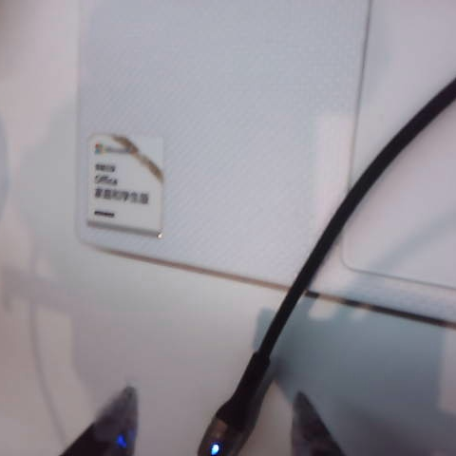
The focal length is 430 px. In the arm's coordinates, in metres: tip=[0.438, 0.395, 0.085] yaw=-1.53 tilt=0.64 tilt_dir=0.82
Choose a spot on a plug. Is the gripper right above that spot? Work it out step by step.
Plug: at (230, 428)
Where the gripper would land: (275, 346)
Offset right in the picture ≈ -0.012 m
Offset up in the picture ≈ -0.027 m
Picture right, in the arm's axes = (cos(yaw), sin(yaw)) = (cos(-1.53), sin(-1.53)) = (0.041, -0.999)
Picture up, in the arm's axes = (-sin(yaw), cos(yaw)) = (0.999, 0.041)
Move = offset right × picture right + offset up × picture up = -0.012 × (0.041, -0.999) + (-0.027) × (0.999, 0.041) = (-0.027, 0.011) m
New position = tip + move = (0.438, 0.395) + (-0.027, 0.011) = (0.411, 0.406) m
Length of the move = √((-0.027)² + 0.011²) = 0.029 m
Lined up (within 0.02 m)? 0.029 ≥ 0.02, so no
